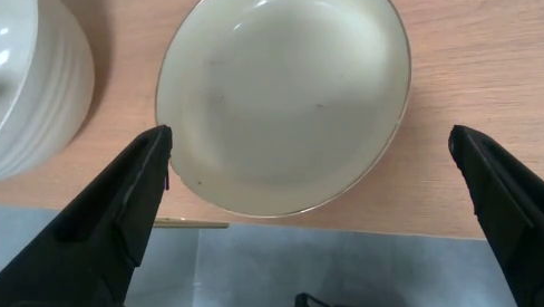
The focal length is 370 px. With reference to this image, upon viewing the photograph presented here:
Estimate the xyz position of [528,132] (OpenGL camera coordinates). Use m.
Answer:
(0.136, 0.011, -0.187)

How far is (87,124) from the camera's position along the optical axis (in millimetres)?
309

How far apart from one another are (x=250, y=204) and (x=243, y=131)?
54 millimetres

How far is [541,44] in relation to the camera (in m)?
0.195

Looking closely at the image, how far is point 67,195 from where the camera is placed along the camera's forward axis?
0.294 meters

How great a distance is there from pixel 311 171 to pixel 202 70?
101 mm

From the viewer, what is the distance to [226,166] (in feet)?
0.788

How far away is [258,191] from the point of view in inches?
8.88

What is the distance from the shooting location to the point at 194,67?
24.5 cm

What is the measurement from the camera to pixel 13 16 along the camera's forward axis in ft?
0.964

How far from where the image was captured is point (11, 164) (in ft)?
0.783

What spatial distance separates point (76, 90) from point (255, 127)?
0.411 ft

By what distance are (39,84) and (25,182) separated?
13.5 centimetres

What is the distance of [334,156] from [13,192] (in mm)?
277

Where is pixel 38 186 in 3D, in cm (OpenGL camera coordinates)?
(-19.3, -2.7, -30.9)

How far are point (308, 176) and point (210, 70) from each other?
3.92 inches

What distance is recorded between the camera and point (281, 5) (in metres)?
0.235

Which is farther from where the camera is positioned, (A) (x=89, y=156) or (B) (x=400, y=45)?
(A) (x=89, y=156)

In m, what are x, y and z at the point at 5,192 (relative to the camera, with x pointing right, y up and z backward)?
(-0.229, -0.033, -0.322)
